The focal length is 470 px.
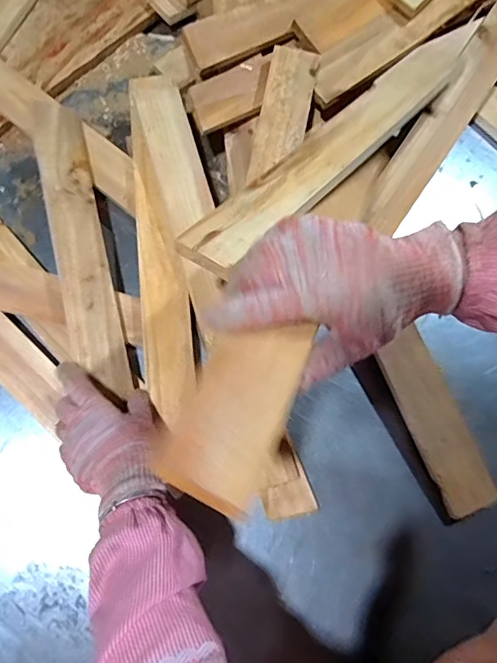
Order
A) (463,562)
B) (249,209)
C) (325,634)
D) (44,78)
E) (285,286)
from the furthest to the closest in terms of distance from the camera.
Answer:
(44,78), (463,562), (325,634), (249,209), (285,286)

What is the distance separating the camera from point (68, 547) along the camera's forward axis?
20.39 inches

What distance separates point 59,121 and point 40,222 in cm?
12.9

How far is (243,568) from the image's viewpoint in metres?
0.53

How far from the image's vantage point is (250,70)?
0.60 m

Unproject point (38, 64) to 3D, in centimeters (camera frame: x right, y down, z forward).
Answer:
(-29.7, -37.6, 64.3)

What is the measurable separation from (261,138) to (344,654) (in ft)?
1.94

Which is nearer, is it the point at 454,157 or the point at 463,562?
the point at 463,562

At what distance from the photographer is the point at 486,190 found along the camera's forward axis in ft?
2.23

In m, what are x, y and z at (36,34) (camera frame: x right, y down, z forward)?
(-0.305, -0.426, 0.656)

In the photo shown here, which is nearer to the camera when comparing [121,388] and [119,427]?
[119,427]

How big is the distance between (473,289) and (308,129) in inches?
15.16

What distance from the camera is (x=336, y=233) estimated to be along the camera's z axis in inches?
13.54

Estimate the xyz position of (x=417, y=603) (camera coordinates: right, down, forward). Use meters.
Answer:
(0.192, 0.313, 0.551)

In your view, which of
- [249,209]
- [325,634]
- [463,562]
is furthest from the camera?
[463,562]

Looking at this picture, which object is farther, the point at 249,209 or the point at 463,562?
the point at 463,562

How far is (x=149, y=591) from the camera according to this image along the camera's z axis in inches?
13.72

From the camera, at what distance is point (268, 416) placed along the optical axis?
0.968 ft

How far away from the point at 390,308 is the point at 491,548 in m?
0.42

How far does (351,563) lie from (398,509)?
84 millimetres

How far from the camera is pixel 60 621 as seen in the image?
1.618 feet

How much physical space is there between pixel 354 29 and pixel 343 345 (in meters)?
0.51

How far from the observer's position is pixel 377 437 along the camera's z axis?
1.931 ft
